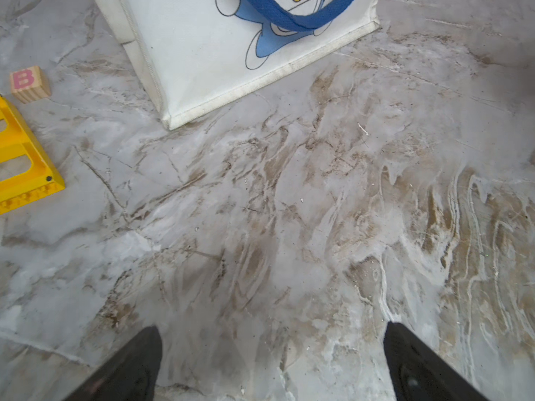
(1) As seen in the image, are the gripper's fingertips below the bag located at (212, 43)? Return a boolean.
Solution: True.
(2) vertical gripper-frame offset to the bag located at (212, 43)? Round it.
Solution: Just 0.10 m up.
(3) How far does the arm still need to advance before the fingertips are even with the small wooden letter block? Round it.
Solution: 0.22 m more.
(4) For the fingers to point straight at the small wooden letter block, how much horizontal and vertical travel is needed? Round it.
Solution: Translate 0.26 m to the left and 0.07 m up.
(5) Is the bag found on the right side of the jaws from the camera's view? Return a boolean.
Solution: false
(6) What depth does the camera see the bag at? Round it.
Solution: Roughly 0.23 m.
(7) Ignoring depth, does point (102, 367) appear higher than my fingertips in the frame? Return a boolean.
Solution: False.
